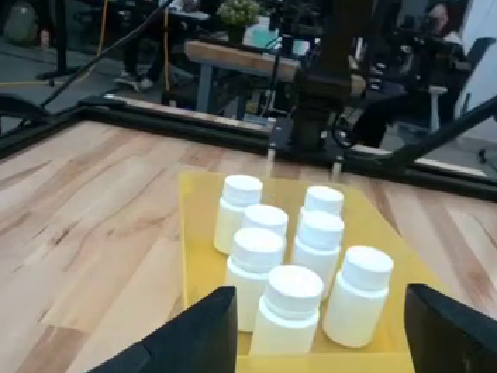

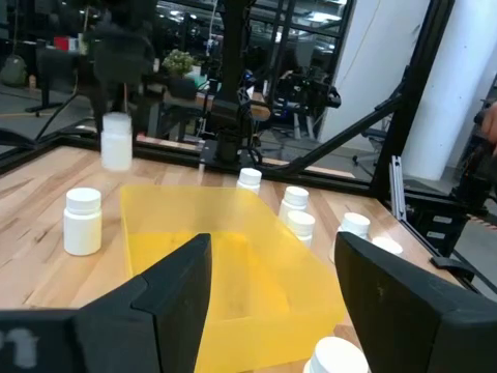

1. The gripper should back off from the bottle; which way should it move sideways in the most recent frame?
Right
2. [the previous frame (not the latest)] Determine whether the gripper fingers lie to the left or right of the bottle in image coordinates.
Left
